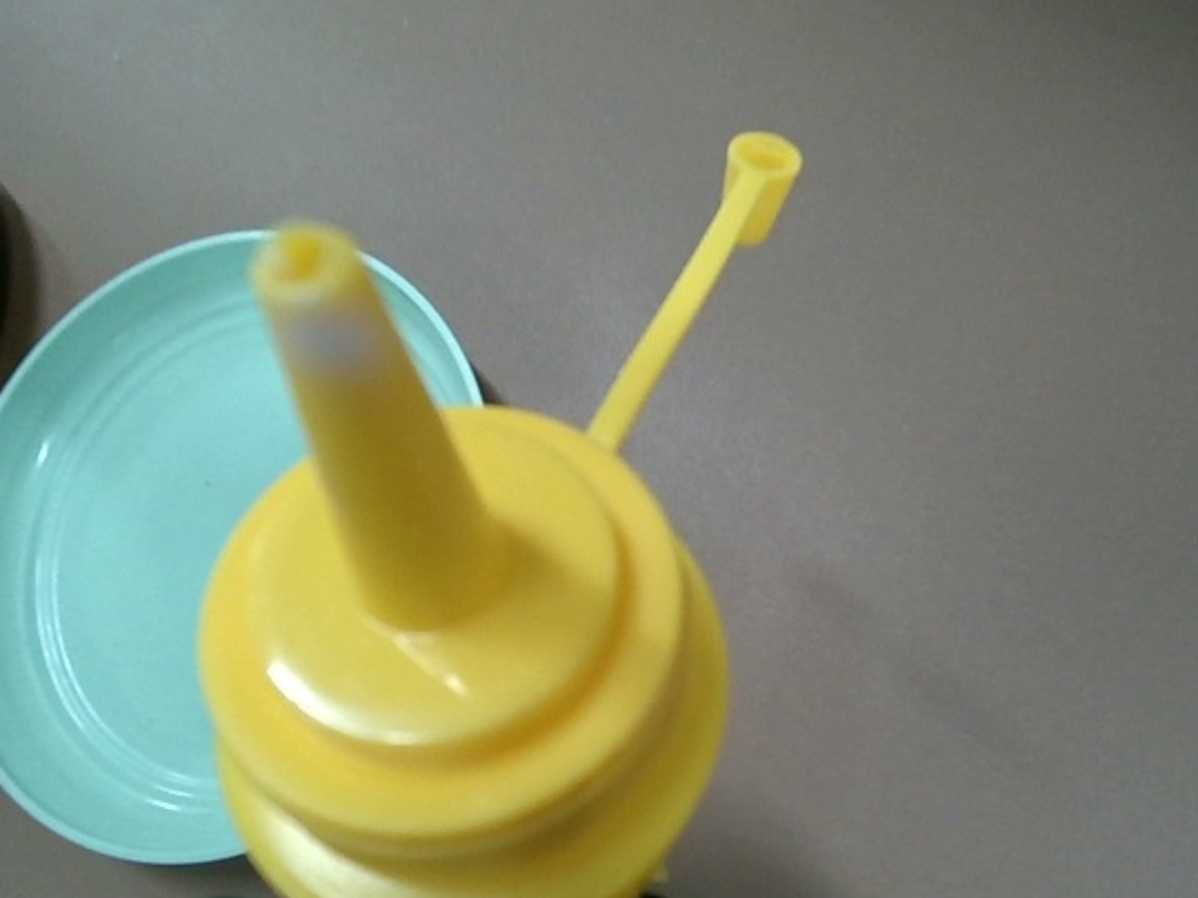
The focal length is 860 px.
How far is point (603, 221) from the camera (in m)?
0.284
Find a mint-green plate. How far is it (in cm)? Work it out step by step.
Location: (141, 427)
Edge pixels: (70, 838), (162, 254)
Span in the image = √((162 − 70)² + (838 − 254)²) = 591 px
True span ≈ 18.9 cm
Distance = focal length × true span ÷ span in the image = 860 × 18.9 ÷ 591 = 27.5 cm
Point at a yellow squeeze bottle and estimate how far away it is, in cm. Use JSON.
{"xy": [465, 650], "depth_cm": 6.6}
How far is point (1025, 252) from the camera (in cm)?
24.8
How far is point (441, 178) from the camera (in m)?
0.304
